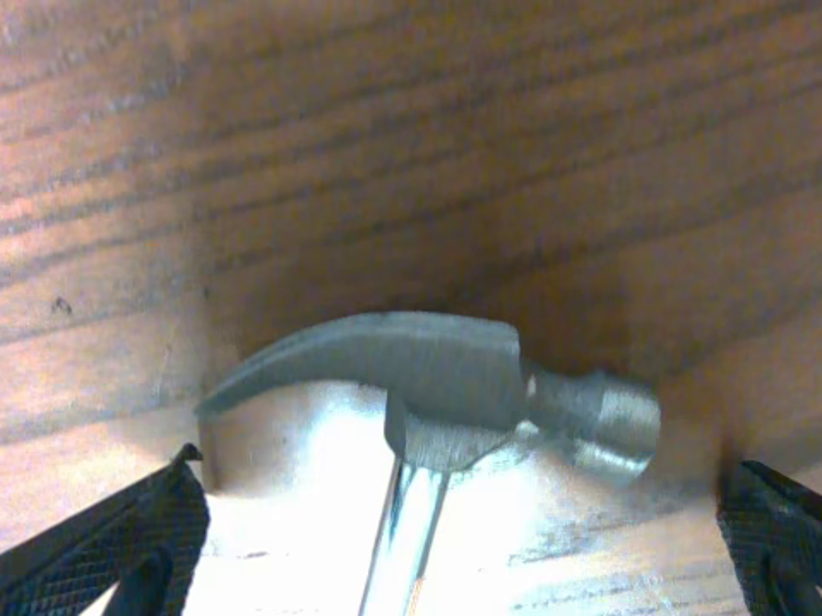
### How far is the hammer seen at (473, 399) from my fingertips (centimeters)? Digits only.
2.4

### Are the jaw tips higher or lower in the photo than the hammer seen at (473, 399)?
lower

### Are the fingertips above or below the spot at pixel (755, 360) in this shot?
below

